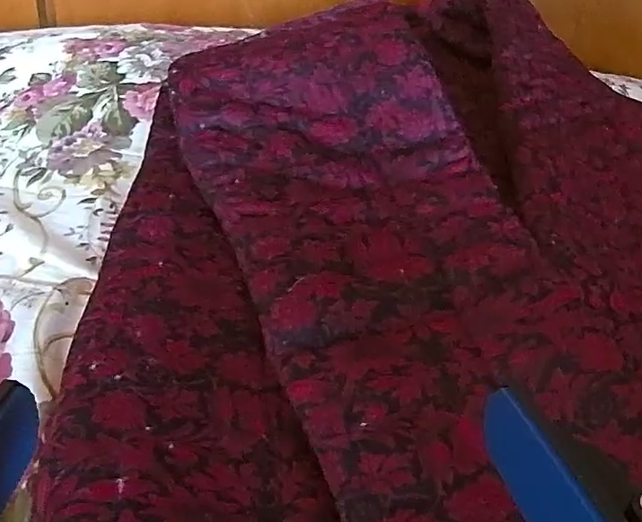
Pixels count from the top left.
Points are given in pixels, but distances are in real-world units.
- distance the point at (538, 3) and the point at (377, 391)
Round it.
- 54 cm
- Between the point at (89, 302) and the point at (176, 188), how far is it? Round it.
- 9 cm
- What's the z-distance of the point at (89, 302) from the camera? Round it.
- 22 cm
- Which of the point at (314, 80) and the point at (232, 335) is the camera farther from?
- the point at (314, 80)
